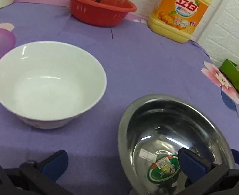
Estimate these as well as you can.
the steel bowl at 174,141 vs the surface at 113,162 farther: The steel bowl at 174,141.
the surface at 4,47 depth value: 196 millimetres.
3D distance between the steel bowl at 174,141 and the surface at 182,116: 33 millimetres.
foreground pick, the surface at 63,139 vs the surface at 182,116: The surface at 63,139.
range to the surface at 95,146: 171 millimetres.
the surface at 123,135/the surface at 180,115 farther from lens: The surface at 180,115.
